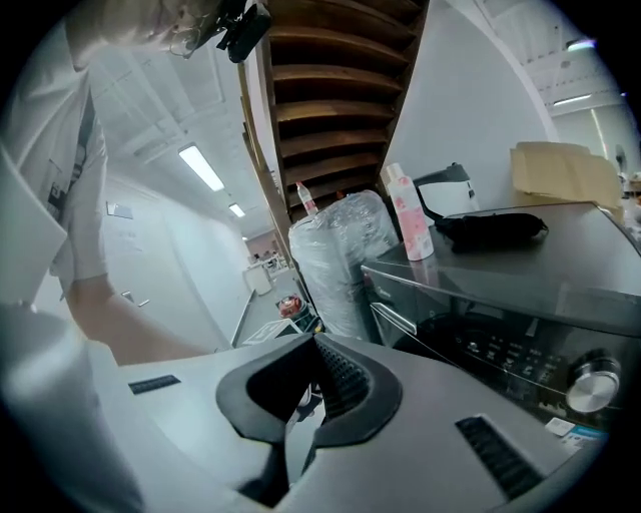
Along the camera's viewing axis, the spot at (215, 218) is 306.5 centimeters out.
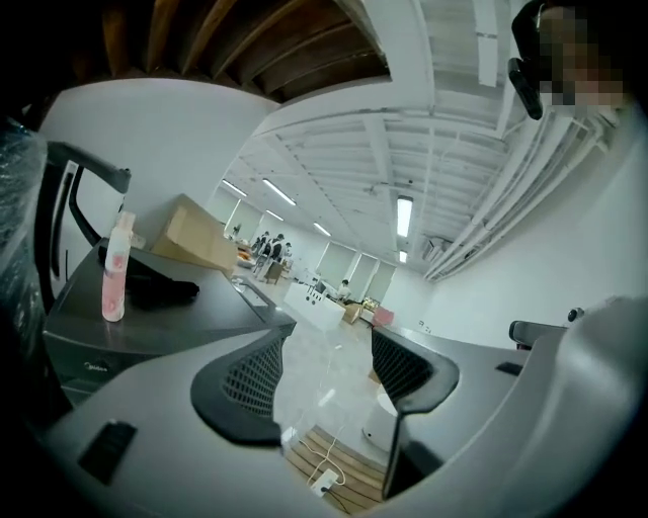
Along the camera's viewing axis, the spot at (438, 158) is 118.5 centimeters out.
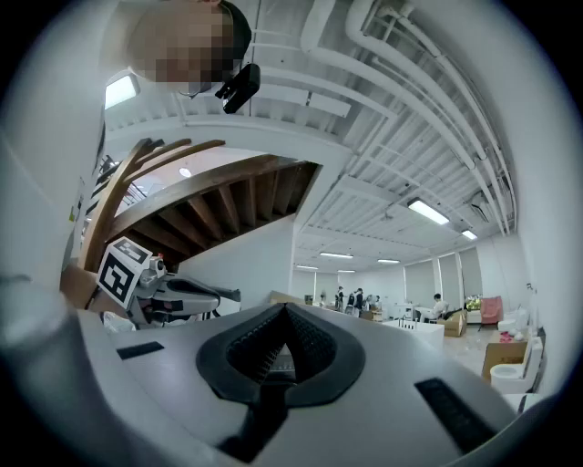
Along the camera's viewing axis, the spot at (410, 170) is 129.4 centimeters out.
